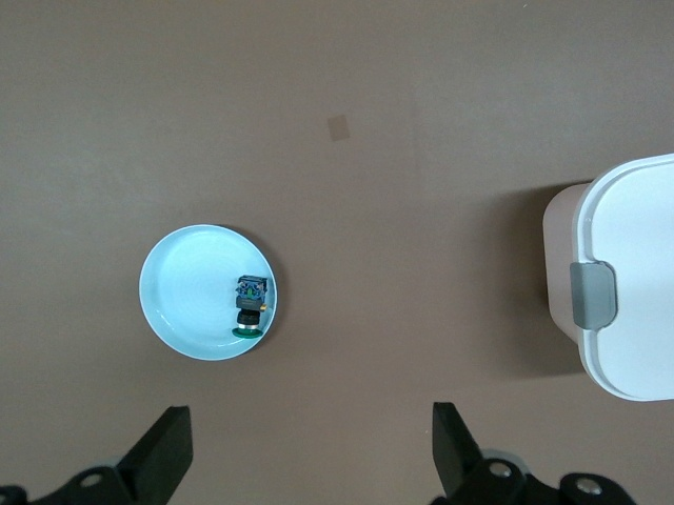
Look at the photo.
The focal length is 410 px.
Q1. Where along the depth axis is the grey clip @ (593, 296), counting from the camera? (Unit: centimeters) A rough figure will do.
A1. It's 38cm away.

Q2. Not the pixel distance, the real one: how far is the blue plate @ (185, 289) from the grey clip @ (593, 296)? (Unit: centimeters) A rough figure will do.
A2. I'd say 48cm.

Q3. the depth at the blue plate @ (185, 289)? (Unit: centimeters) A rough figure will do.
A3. Roughly 55cm.

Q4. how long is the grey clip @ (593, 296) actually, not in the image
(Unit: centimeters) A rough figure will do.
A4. Around 7cm long.

